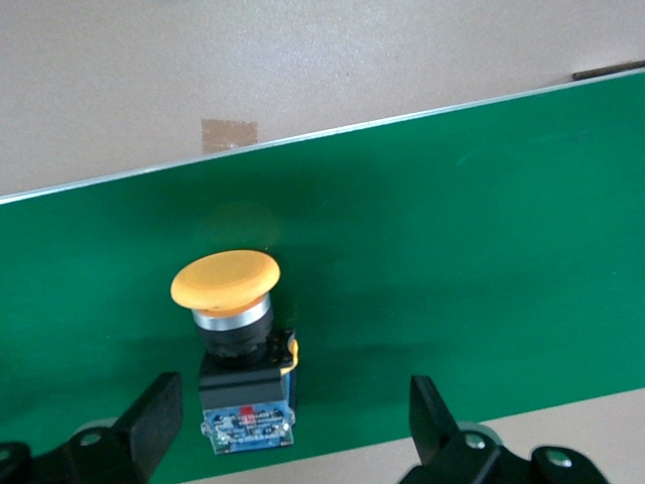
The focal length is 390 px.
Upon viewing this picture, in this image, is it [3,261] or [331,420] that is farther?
[331,420]

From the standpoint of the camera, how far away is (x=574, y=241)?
165 mm

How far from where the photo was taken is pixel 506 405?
0.618ft

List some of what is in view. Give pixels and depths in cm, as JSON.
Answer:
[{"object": "yellow button", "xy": [238, 338], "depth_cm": 14.1}]

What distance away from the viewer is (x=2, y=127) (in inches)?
7.89

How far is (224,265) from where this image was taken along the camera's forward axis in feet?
0.489

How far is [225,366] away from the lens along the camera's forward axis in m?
0.145

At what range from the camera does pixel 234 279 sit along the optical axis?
0.465ft

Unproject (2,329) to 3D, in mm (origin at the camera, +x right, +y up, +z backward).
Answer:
(-133, -35, -160)

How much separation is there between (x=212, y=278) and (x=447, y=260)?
0.096 metres

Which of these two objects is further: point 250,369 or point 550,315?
point 550,315

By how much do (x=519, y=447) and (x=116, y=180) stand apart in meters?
0.321

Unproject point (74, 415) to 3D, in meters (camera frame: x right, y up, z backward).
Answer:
(-0.114, -0.078, -0.175)

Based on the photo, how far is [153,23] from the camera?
0.190m

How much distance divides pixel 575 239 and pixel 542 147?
4.4 cm

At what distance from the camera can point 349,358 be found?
6.89 inches

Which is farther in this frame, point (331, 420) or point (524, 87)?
point (524, 87)

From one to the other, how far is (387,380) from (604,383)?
10.7 centimetres
